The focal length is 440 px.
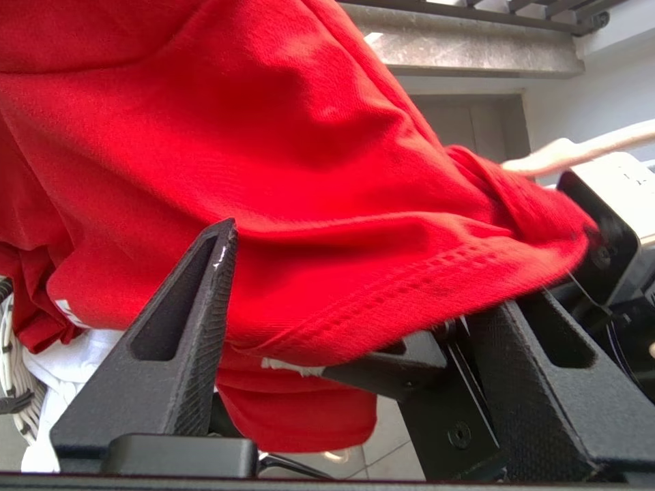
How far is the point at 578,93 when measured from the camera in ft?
4.000

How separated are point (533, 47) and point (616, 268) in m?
1.022

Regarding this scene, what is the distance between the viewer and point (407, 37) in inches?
31.25

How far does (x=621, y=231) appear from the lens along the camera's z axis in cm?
17.0

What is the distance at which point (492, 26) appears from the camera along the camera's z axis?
937 millimetres

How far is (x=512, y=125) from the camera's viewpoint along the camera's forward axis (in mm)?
1391

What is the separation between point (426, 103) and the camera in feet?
4.046

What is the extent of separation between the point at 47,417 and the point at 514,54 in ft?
3.469

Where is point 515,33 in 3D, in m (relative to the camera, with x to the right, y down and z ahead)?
(0.409, -0.463, 0.984)

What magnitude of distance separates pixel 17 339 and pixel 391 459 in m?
0.920

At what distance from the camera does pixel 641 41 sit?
1071 millimetres

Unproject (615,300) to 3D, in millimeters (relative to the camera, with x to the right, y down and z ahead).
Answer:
(124, 24, 195)

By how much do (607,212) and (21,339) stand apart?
457 mm

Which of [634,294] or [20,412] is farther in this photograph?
[20,412]

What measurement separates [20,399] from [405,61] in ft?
2.442

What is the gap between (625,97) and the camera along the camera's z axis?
113.7 centimetres

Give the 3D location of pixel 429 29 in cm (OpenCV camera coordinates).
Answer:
(18.7, -39.8, 82.6)

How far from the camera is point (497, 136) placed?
1.414m

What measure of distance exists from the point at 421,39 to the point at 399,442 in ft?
2.956
